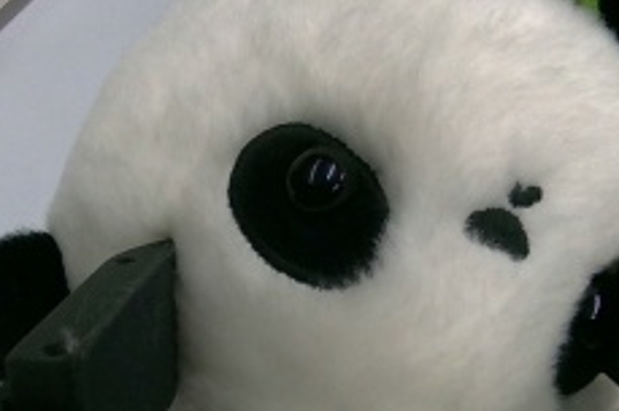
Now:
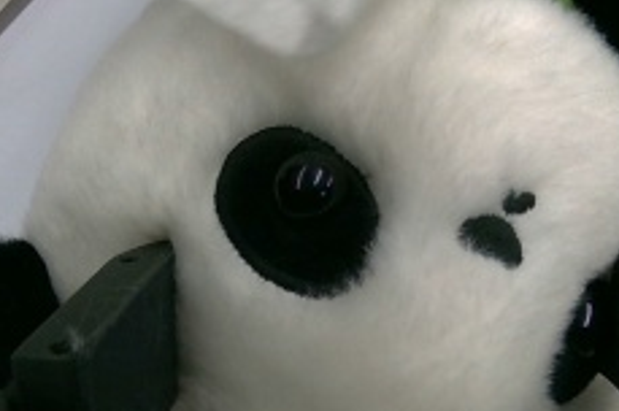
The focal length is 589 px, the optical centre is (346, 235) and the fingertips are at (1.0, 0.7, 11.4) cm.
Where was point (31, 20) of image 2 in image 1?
out of view
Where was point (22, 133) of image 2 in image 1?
[61, 92]
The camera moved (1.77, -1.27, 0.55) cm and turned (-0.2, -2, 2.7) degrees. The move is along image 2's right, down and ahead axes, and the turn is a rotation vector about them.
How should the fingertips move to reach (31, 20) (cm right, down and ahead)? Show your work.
Same point in image 1: out of view, so can't triangulate
Depth by eye ≈ 23.0 cm
Right of the camera = (x - centre x) × depth / focal length = (31 - 346) × 23.0 / 589 = -12.3 cm
Down from the camera = (y - centre y) × depth / focal length = (20 - 235) × 23.0 / 589 = -8.4 cm
From the fingertips = (right, down, depth) - fingertips = (-12.3, -8.4, 23.0) - (1.0, 0.7, 11.4) = (-13.3, -9.1, 11.6) cm
Would closing now pinch that exact spot? no
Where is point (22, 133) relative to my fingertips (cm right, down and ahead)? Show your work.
Same point in image 1: (61, 92)
Lens distortion: small
Without the rotation = (61, 92) rotated by (0.2, 2, -2.7) degrees = (79, 105)
Shift in x = 79 - 22 = 57 px
Pixels from centre = 79 - 346 = -267 px
Depth = (focal length × move right - pixels from centre × move ahead) / shift = (589 × 1.77 - (-267) × 0.55) / 57 = (1042.53 - (-146.85)) / 57 = 1189.38 / 57 = 20.9 cm
Right of the camera = (x - centre x) × depth / focal length = (22 - 346) × 20.9 / 589 = -11.5 cm
Down from the camera = (y - centre y) × depth / focal length = (133 - 235) × 20.9 / 589 = -3.6 cm
From the fingertips = (right, down, depth) - fingertips = (-11.5, -3.6, 20.9) - (1.0, 0.7, 11.4) = (-12.5, -4.3, 9.5) cm
Would closing now pinch that exact spot? no
